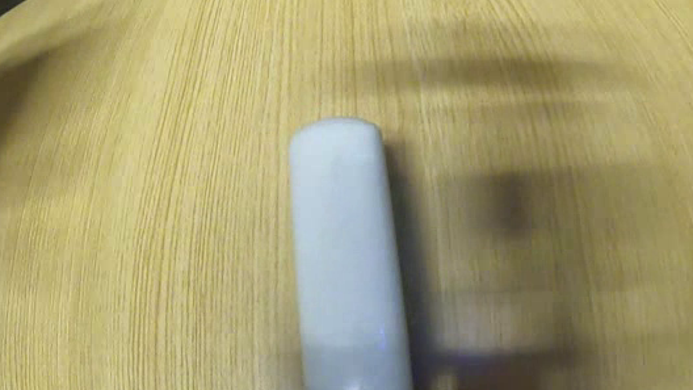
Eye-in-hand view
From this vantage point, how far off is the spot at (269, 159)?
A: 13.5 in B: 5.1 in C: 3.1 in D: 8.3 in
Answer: D
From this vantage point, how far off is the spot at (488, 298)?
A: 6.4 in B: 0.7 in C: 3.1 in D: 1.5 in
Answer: A
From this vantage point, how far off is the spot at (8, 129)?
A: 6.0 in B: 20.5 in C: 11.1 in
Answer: C
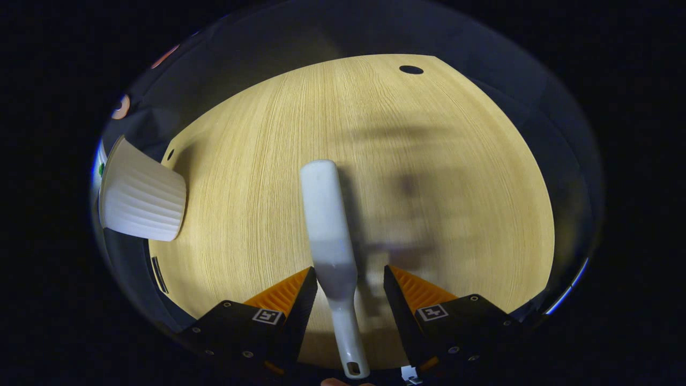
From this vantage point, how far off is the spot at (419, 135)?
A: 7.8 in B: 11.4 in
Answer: A
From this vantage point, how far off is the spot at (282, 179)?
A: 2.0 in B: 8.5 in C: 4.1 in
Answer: B
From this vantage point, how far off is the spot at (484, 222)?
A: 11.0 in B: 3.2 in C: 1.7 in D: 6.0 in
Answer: D
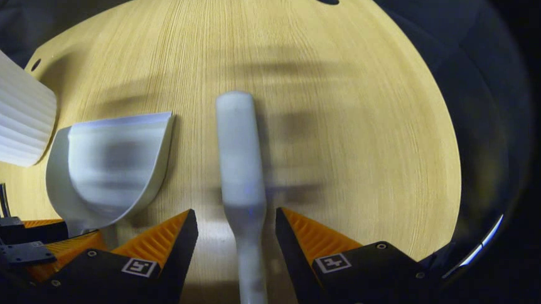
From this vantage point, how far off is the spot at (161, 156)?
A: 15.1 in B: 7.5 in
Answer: B
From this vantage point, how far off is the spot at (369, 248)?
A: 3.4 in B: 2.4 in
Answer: A
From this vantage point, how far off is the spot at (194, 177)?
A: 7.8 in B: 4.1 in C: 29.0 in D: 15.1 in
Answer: A
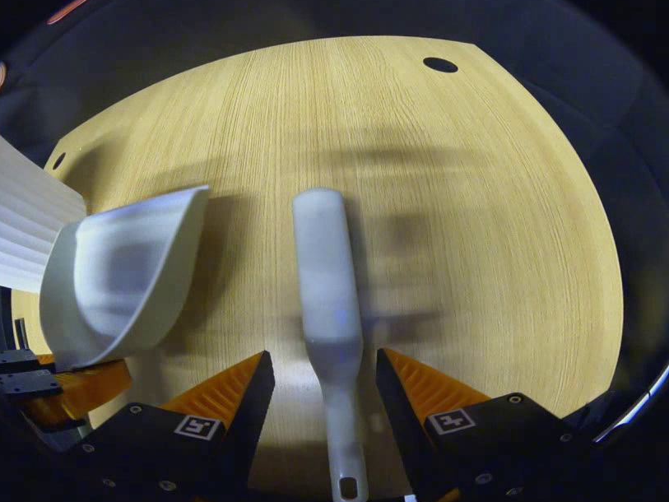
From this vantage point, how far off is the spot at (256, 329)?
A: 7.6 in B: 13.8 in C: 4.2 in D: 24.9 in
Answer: A
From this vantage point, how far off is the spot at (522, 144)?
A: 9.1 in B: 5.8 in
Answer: A
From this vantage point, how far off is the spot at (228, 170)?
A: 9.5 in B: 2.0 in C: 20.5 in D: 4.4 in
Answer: A
